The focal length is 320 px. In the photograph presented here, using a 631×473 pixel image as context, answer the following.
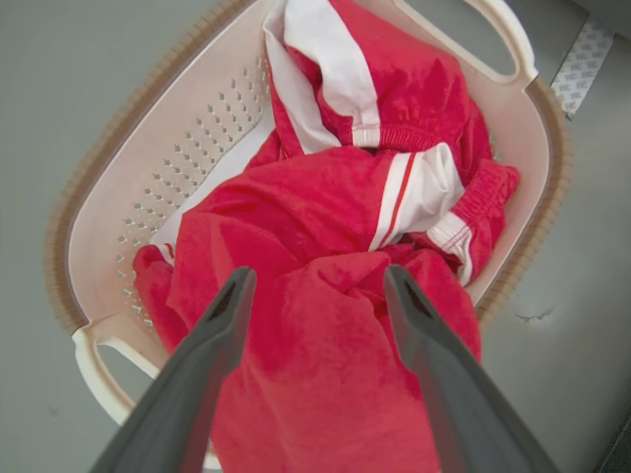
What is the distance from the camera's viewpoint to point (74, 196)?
18.1 centimetres

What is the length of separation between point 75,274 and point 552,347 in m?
0.426

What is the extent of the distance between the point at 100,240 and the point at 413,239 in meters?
0.205

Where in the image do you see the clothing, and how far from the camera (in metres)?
(313, 216), 0.206 metres

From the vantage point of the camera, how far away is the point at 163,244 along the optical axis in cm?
26.1

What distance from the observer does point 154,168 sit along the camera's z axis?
220 millimetres

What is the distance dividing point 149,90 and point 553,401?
44.9 cm

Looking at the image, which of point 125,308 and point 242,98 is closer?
point 125,308

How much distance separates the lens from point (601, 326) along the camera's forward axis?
1.074 ft

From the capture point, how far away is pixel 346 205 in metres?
0.206

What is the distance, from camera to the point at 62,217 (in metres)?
0.179

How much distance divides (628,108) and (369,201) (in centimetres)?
38.9

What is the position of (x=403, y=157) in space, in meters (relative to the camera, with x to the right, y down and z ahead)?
(0.058, -0.051, 0.211)

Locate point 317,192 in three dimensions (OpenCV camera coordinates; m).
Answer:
(0.002, -0.028, 0.209)

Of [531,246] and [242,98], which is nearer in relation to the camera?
[531,246]

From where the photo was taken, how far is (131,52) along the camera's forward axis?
13.58 inches

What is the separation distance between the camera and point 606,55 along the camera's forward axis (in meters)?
0.367

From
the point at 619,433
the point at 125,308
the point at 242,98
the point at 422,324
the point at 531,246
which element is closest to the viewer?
the point at 422,324
